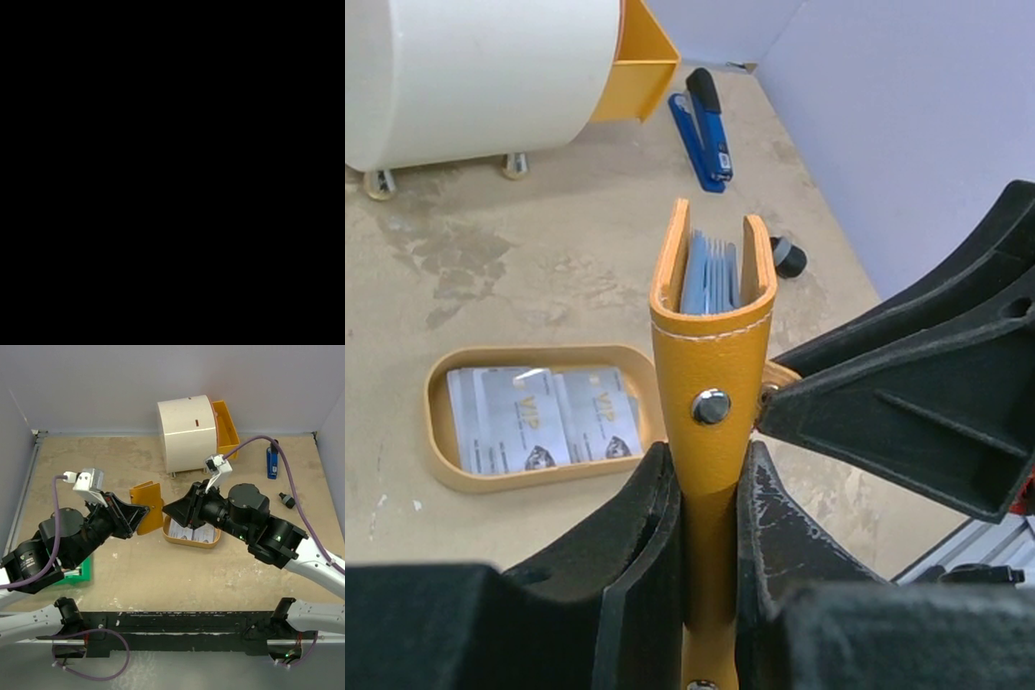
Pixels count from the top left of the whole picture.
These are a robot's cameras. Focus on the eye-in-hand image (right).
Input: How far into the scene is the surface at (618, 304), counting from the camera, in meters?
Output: Approximately 0.611 m.
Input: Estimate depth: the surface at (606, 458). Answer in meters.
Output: Approximately 0.516 m.
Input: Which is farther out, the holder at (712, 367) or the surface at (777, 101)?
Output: The surface at (777, 101).
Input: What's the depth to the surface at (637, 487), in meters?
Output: Approximately 0.106 m.
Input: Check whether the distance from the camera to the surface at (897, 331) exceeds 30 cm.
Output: No.
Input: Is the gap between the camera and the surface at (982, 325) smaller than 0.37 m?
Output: Yes.
